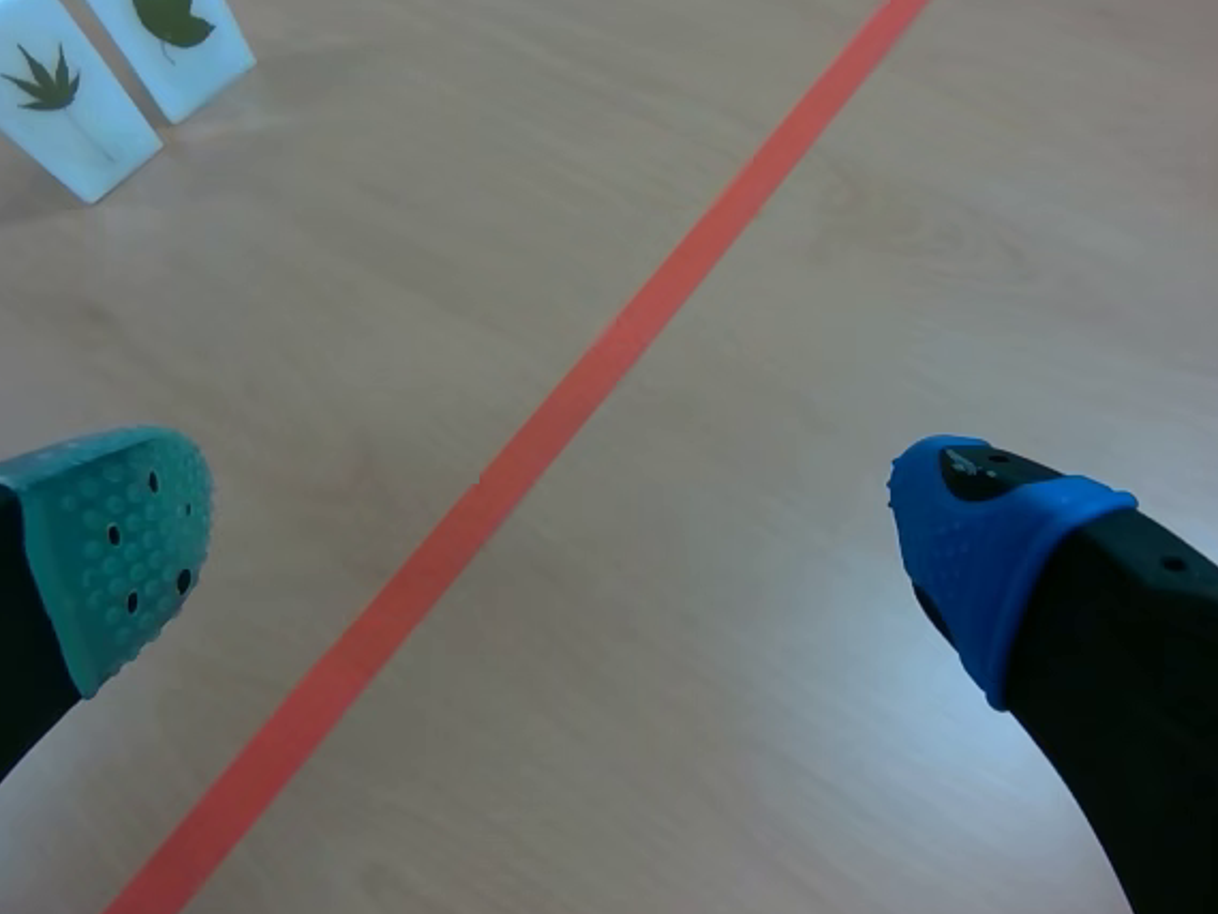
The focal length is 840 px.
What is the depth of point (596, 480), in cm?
33.0
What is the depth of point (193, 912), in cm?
26.6
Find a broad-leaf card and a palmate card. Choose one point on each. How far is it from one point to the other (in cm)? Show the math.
Broad-leaf card: pixel (170, 18), depth: about 41.7 cm
Palmate card: pixel (50, 82), depth: about 38.3 cm
Gap across the image: about 6.0 cm
Depth gap = 41.7 - 38.3 = 3.4 cm
Total distance = sqrt(gap across the image^2 + depth gap^2) = sqrt(6.0^2 + 3.4^2) = 6.9 cm
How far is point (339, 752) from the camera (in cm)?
28.7
